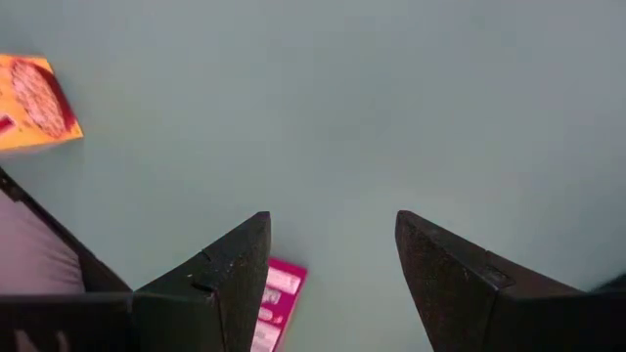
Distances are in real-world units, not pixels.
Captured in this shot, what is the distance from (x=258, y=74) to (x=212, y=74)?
0.039 m

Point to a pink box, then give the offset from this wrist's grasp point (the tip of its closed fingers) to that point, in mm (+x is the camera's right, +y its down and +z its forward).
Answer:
[276,303], offset (-35, 73, 117)

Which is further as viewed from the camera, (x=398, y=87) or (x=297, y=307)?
(x=297, y=307)

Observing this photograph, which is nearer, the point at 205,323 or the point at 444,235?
the point at 205,323

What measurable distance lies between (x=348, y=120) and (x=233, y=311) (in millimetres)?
201

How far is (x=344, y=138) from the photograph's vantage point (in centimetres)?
25.4

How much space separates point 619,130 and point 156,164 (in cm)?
36.5

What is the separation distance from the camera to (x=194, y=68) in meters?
0.259

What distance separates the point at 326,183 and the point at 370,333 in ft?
0.514

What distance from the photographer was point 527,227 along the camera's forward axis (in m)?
0.248

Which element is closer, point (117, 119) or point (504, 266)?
point (504, 266)

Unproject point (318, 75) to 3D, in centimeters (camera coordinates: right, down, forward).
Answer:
(0.5, -7.7, 24.4)

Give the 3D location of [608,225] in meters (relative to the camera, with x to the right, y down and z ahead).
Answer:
(0.224, 0.037, 0.236)

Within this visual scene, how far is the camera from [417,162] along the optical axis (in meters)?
0.249

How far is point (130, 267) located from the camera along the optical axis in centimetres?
33.1

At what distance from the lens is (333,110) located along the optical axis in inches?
9.81

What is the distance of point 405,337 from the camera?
11.74 inches

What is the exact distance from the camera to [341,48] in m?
0.235
